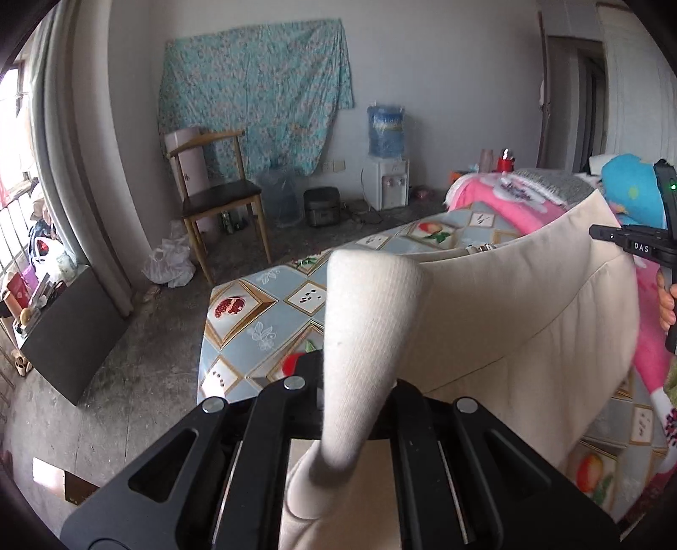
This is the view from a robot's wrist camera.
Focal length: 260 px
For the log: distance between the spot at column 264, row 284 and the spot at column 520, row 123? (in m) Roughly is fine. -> The direct distance between the spot at column 264, row 284 and the spot at column 520, row 123 works out to 2.8 metres.
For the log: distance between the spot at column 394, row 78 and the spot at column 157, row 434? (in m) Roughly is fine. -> The direct distance between the spot at column 394, row 78 and the spot at column 157, row 434 works out to 2.4 metres.
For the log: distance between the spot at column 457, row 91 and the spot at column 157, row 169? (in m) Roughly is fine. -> The direct distance between the spot at column 457, row 91 and the spot at column 157, row 169 works out to 2.3 metres.
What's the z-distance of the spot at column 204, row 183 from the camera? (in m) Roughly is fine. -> Along the camera's viewing axis, the spot at column 204, row 183 is 1.4 metres out.
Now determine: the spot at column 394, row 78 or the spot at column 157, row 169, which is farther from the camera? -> Of the spot at column 394, row 78 and the spot at column 157, row 169, the more remote from the camera is the spot at column 394, row 78.
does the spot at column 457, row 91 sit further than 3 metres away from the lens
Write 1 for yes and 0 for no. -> 0
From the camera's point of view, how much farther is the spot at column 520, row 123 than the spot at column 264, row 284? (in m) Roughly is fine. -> The camera's distance to the spot at column 520, row 123 is greater than its distance to the spot at column 264, row 284 by 1.4 metres.
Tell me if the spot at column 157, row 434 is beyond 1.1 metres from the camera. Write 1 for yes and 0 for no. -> 0
